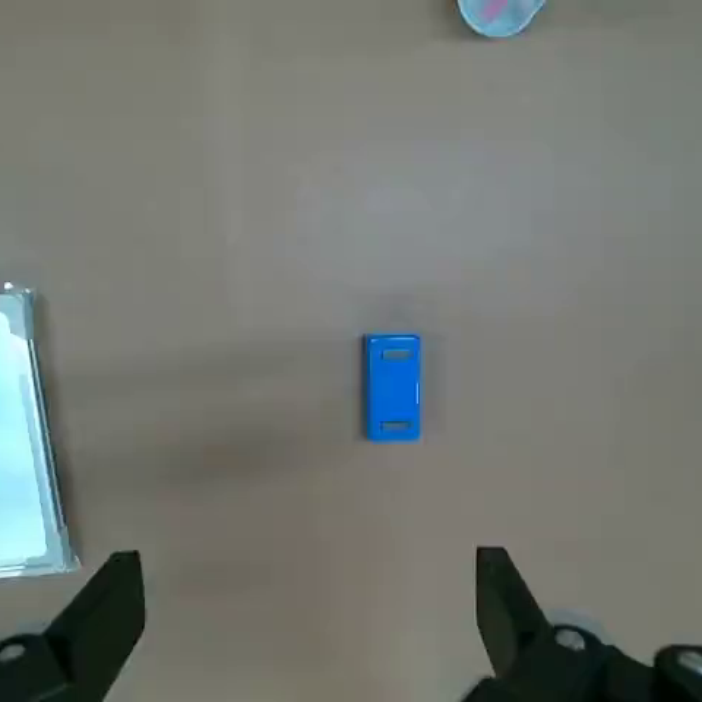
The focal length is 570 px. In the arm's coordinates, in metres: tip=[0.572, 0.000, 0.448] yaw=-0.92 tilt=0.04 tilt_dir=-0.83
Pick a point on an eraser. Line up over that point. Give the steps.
Eraser: pixel (391, 386)
Where the gripper would land: (322, 359)
Gap right in the image ≈ 0.068 m
Gap up in the image ≈ -0.025 m
Image right, in the arm's axes = (cos(yaw), sin(yaw)) = (cos(-0.92), sin(-0.92)) = (0.606, -0.796)
Image up, in the arm's axes = (-sin(yaw), cos(yaw)) = (0.796, 0.606)
Move = gap right × image right + gap up × image up = 0.068 × (0.606, -0.796) + (-0.025) × (0.796, 0.606) = (0.021, -0.069) m
Target = tip + move = (0.572, 0.000) + (0.021, -0.069) = (0.593, -0.069) m
Length of the move = √(0.021² + (-0.069)²) = 0.072 m
Lined up already (within 0.02 m)? 0.072 ≥ 0.02, so no
